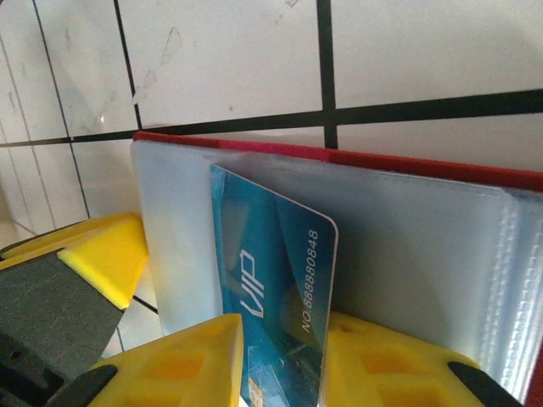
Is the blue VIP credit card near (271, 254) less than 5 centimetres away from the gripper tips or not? yes
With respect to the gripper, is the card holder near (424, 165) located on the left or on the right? right
